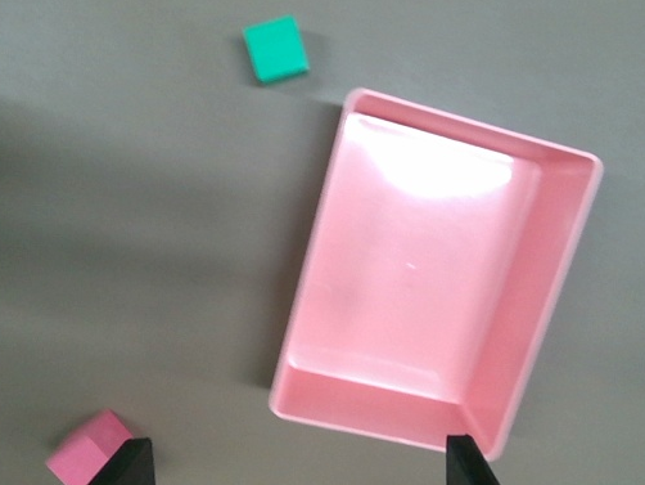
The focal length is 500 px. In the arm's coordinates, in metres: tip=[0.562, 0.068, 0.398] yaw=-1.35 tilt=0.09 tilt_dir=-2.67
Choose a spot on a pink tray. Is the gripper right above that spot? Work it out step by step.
Pink tray: at (451, 215)
Where the gripper would land: (311, 258)
Offset right in the image ≈ 0.156 m
Offset up in the image ≈ 0.029 m
Image right, in the arm's axes = (cos(yaw), sin(yaw)) = (cos(-1.35), sin(-1.35)) = (0.219, -0.976)
Image up, in the arm's axes = (-sin(yaw), cos(yaw)) = (0.976, 0.219)
Move = offset right × image right + offset up × image up = 0.156 × (0.219, -0.976) + 0.029 × (0.976, 0.219) = (0.062, -0.146) m
Goal = tip + move = (0.562, 0.068) + (0.062, -0.146) = (0.624, -0.078) m
Distance to move = √(0.062² + (-0.146)²) = 0.159 m
Lined up (within 0.02 m)? 0.159 ≥ 0.02, so no
